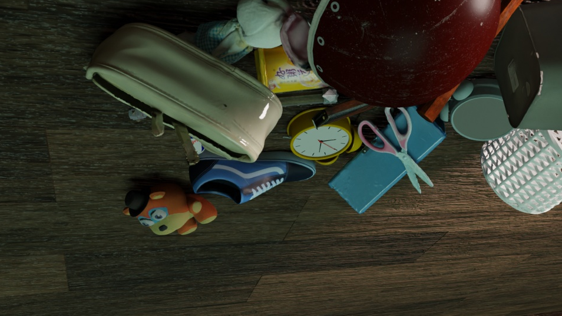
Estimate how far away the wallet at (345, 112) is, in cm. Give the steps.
Edges: (314, 126), (374, 106)
Actual size parallel to the image plane ≈ 10.3 cm
Size in pixels = √((374 − 314)² + (126 − 106)²) = 63 px
Focal length ≈ 540 px
Distance from the camera = focal length × actual size / size in pixels = 540 × 10.3 / 63 = 88.3 cm
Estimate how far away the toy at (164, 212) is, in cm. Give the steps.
Edges: (131, 190), (204, 224)
Actual size parallel to the image plane ≈ 15.4 cm
Size in pixels = √((204 − 131)² + (224 − 190)²) = 81 px
Distance from the camera = focal length × actual size / size in pixels = 540 × 15.4 / 81 = 102.7 cm
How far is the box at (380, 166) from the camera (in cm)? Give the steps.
Edges: (351, 207), (439, 119)
Actual size parallel to the image plane ≈ 23.4 cm
Size in pixels = √((439 − 351)² + (207 − 119)²) = 124 px
Distance from the camera = focal length × actual size / size in pixels = 540 × 23.4 / 124 = 101.9 cm
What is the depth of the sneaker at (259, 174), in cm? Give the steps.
Edges: (189, 173), (314, 174)
Actual size parallel to the image plane ≈ 23.3 cm
Size in pixels = √((314 − 189)² + (174 − 173)²) = 125 px
Distance from the camera = focal length × actual size / size in pixels = 540 × 23.3 / 125 = 100.7 cm
